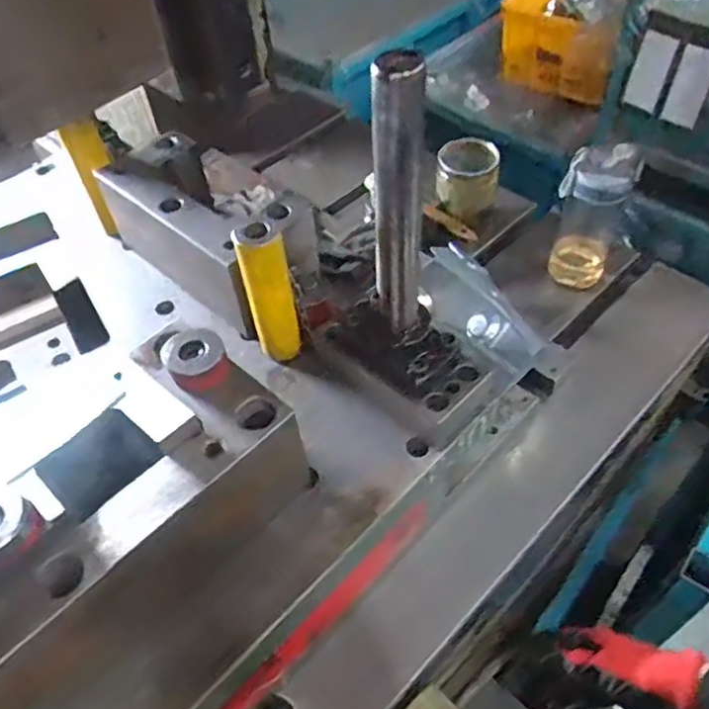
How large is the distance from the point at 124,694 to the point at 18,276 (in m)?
0.555

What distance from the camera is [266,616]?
19.02 inches

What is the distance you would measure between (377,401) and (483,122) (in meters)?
1.775

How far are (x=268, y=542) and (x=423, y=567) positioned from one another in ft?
0.733

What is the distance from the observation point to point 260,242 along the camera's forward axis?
52.1 centimetres

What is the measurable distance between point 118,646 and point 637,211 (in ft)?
5.796

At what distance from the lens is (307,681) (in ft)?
1.751

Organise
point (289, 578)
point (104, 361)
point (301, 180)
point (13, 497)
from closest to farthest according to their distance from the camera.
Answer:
point (13, 497) < point (289, 578) < point (104, 361) < point (301, 180)

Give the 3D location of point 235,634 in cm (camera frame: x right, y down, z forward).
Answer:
(-9.2, 21.8, 47.3)

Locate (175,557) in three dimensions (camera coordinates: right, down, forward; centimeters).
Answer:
(-13.5, 15.3, 46.5)

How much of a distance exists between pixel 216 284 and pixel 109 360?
0.122 meters

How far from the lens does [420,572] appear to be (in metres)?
0.642

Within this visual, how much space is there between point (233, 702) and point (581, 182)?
2.133 ft

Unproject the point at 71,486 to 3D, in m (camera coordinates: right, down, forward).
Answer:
(-0.189, 0.088, 0.415)

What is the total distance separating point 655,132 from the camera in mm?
1700

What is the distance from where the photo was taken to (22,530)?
0.366 metres

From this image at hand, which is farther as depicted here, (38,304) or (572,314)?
(572,314)

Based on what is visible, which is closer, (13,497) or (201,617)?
(13,497)

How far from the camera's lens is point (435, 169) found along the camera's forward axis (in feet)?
2.845

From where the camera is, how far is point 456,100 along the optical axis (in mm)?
2427

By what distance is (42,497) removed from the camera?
387 mm

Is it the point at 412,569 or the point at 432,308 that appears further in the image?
the point at 432,308

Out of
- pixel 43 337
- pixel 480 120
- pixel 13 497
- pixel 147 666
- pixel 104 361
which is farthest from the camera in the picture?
pixel 480 120
